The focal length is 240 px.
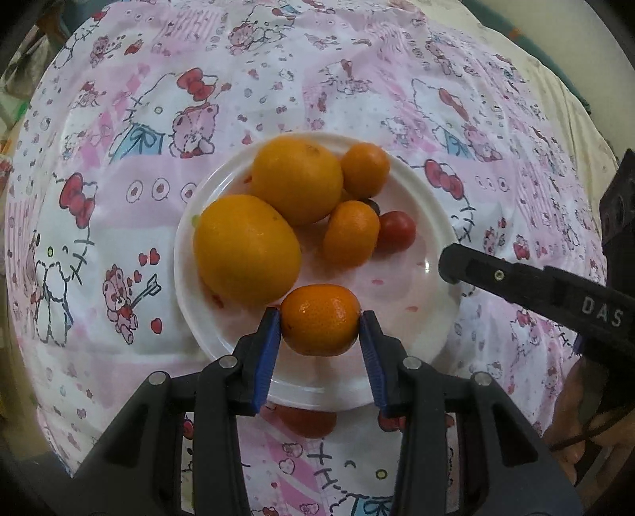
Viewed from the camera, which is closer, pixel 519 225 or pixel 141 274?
pixel 141 274

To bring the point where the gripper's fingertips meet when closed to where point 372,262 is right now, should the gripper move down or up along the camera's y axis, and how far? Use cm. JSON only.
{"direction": "up", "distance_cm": 2.9}

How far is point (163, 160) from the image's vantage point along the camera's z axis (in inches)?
5.91

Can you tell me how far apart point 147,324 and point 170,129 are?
156 millimetres

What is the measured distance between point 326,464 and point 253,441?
0.176ft

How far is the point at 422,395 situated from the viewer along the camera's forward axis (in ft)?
0.194

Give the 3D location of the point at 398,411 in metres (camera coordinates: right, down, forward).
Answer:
(0.024, 0.048, 0.061)

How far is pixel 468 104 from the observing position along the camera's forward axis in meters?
0.259

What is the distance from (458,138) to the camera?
23.3cm

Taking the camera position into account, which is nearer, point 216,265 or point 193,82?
point 216,265

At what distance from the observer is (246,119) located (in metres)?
0.180

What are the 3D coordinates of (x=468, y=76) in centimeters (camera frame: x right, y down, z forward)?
(26.8, -32.1, 29.0)

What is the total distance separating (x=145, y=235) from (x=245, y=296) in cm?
8.8

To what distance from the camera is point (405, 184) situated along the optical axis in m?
0.186

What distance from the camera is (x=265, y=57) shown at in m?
0.195

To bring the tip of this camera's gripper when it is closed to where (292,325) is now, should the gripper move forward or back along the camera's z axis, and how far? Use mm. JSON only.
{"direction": "back", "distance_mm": 19}

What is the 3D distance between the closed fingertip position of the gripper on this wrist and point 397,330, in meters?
0.065

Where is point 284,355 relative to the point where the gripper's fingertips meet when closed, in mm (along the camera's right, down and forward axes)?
(-21, 27, 11)

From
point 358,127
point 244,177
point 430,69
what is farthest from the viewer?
point 430,69

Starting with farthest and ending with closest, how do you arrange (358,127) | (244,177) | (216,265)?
1. (358,127)
2. (244,177)
3. (216,265)

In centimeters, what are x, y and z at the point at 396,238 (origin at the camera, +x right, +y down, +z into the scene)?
(5.5, -1.2, 16.7)

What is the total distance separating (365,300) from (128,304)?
16.6cm

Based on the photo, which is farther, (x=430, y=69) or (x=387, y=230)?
(x=430, y=69)

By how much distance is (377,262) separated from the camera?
0.591 feet

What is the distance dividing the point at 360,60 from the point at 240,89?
0.542 ft

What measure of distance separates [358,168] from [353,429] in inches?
7.18

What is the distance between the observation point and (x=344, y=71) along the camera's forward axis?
21.7 centimetres
